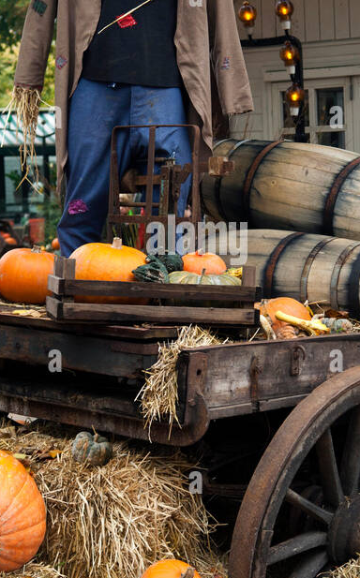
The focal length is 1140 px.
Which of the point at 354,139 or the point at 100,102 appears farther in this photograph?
the point at 354,139

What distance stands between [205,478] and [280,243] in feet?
3.64

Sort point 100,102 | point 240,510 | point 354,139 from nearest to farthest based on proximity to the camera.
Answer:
point 240,510
point 100,102
point 354,139

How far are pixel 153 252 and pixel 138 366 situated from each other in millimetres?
792

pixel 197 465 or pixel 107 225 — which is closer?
pixel 197 465

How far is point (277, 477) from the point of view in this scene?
3.32 metres

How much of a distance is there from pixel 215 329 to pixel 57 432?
858mm

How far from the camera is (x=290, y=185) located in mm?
5085

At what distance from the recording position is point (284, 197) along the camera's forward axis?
5078 millimetres

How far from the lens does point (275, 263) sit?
4.42m

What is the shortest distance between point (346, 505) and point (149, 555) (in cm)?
66

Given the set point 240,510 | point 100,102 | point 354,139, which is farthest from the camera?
point 354,139

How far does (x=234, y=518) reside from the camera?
420 centimetres

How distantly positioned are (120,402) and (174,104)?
1.53 meters

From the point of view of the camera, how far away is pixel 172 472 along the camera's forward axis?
12.2 ft

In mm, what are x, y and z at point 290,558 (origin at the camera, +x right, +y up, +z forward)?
(375, -919, 3866)

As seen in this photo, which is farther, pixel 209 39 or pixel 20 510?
pixel 209 39

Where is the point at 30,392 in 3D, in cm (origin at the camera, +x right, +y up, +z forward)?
(-52, -36, 396)

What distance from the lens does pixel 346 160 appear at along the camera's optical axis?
5038 mm

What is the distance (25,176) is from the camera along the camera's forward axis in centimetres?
464

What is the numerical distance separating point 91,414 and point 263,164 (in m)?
1.93

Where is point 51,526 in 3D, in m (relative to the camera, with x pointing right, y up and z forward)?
(-0.41, -0.76, 3.63)

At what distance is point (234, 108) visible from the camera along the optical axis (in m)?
4.72
